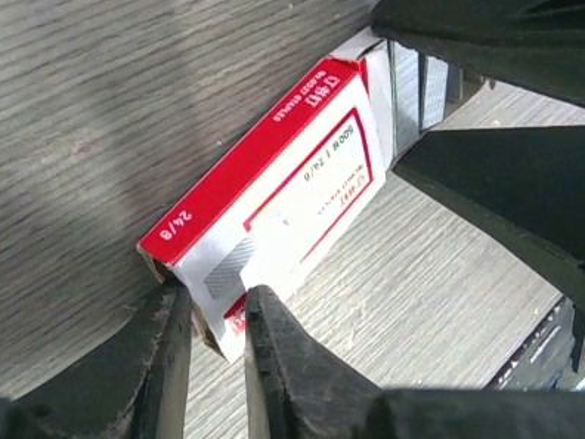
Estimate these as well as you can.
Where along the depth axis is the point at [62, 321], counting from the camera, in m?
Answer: 0.127
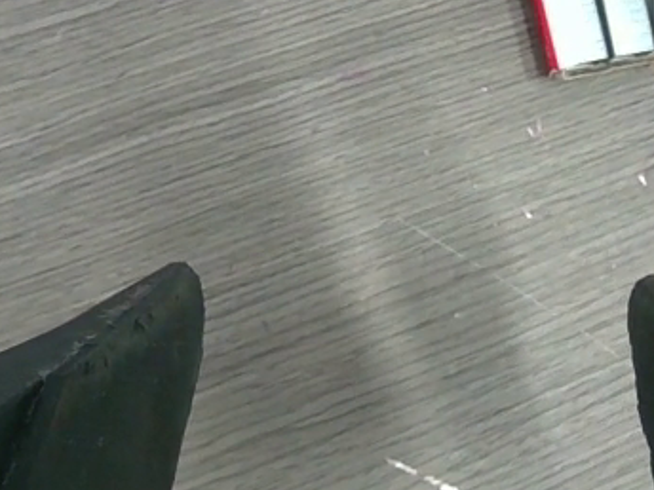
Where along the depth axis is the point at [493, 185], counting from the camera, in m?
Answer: 0.216
